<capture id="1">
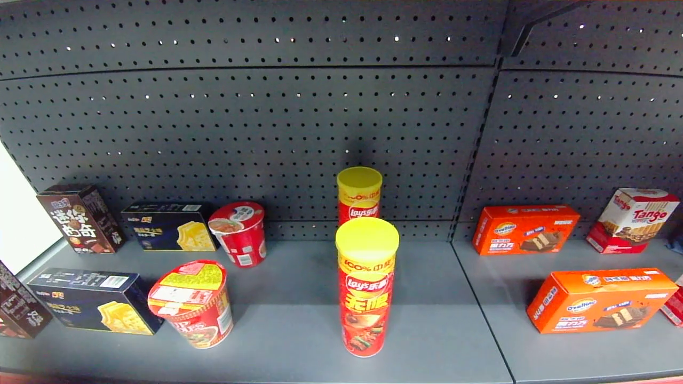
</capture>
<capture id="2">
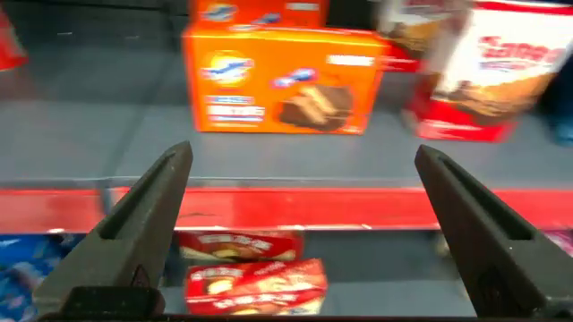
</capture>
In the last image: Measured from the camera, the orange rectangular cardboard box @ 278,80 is 0.293 metres away.
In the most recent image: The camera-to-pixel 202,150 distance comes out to 0.300 metres.
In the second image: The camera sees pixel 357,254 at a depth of 0.724 metres.
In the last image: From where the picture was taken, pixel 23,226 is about 0.267 metres away.
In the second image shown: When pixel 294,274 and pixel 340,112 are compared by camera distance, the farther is pixel 294,274.
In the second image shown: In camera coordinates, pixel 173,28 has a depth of 0.458 metres.
